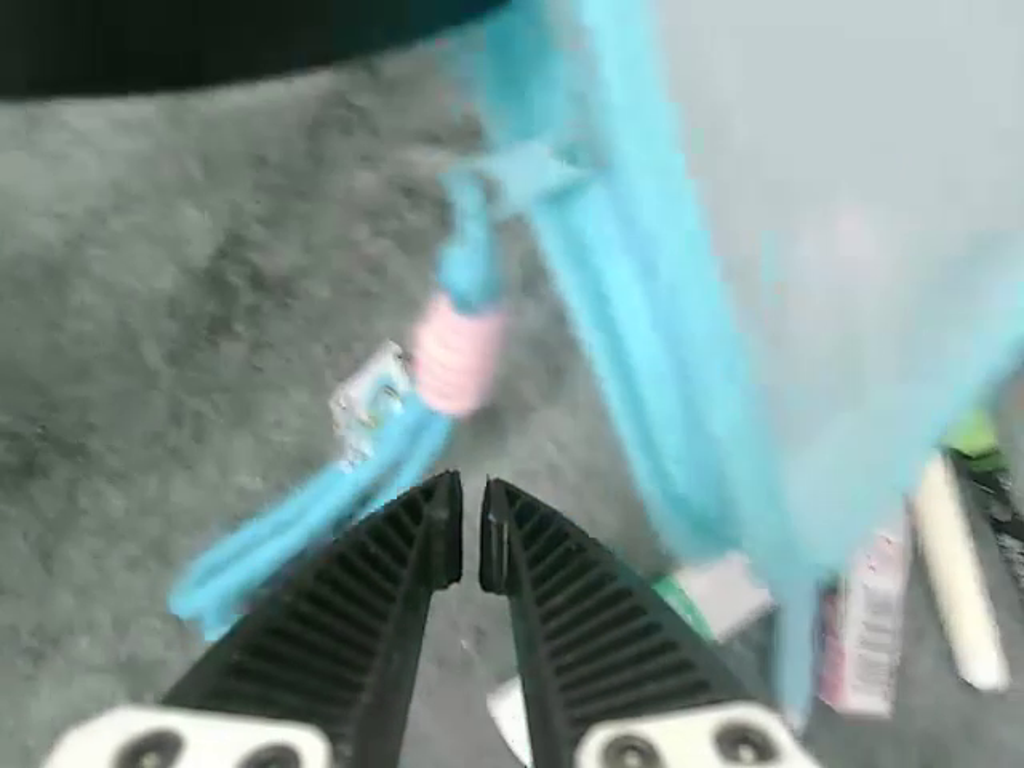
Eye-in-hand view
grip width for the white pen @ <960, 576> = 1.5 cm
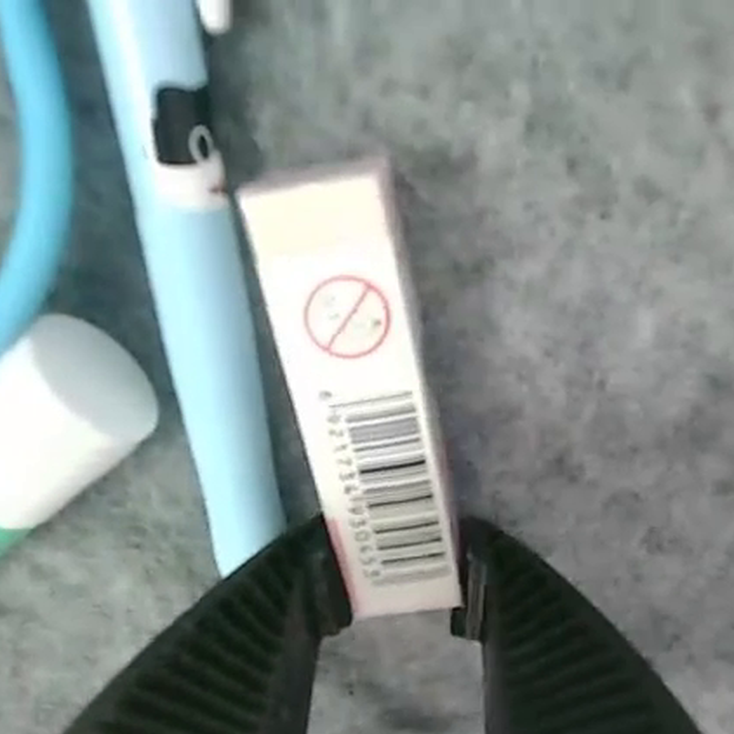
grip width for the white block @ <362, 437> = 1.7 cm
